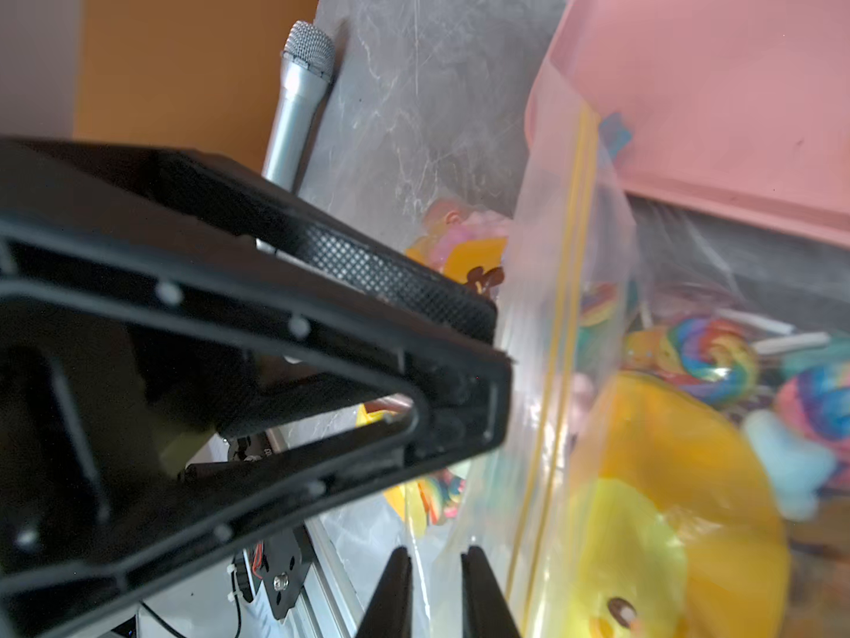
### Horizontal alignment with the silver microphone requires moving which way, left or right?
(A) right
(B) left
(B) left

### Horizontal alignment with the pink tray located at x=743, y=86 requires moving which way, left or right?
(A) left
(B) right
(B) right

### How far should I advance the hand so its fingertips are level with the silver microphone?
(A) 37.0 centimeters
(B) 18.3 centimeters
(A) 37.0 centimeters

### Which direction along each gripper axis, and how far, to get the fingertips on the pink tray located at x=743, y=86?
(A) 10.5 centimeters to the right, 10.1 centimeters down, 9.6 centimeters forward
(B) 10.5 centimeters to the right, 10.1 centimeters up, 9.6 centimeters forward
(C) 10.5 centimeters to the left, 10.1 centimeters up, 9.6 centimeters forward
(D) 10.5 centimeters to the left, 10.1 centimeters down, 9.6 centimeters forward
(B) 10.5 centimeters to the right, 10.1 centimeters up, 9.6 centimeters forward

